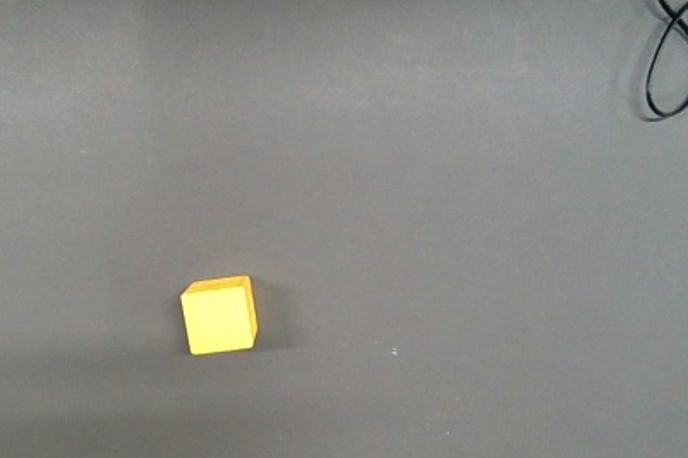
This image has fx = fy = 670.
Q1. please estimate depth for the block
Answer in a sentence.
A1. It's about 516 millimetres away.

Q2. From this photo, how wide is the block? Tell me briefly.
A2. roughly 54 millimetres

